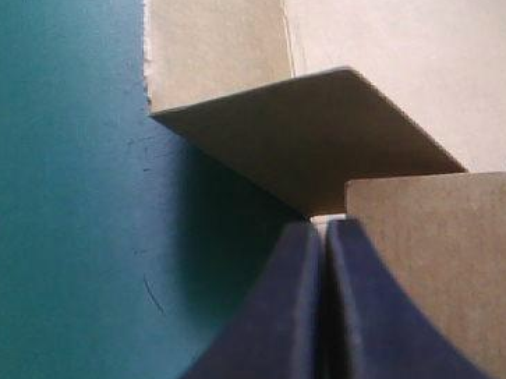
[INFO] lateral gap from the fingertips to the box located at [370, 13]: 1.3 inches right
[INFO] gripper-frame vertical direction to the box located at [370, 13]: down
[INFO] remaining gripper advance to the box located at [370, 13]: 12.0 inches
